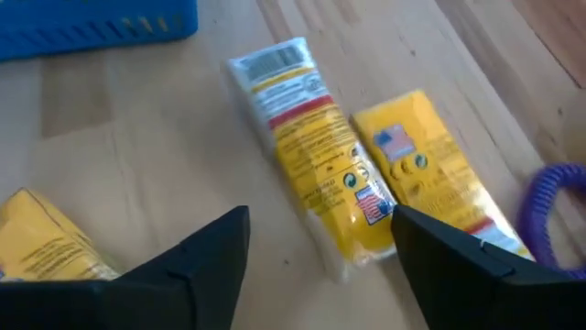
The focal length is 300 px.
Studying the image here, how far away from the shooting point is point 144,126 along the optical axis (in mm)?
133

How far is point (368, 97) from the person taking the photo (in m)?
0.145

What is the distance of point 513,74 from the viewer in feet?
0.508

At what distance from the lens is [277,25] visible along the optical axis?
0.157 meters

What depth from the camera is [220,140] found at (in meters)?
0.133

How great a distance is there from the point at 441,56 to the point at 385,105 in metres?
0.058

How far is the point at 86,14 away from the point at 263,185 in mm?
97

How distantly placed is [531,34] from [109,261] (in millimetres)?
237

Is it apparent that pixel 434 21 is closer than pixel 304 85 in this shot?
No

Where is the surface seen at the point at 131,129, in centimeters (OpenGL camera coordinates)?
(-7.5, 1.6, -13.3)

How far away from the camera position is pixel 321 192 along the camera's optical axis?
0.359 ft

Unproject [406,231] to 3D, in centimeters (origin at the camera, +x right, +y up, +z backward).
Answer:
(3.4, -2.1, -9.5)

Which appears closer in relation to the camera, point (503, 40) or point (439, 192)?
point (439, 192)

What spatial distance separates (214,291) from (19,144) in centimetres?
12.2

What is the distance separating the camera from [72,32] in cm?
12.3

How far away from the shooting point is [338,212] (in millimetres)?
108

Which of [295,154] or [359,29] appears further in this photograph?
[359,29]
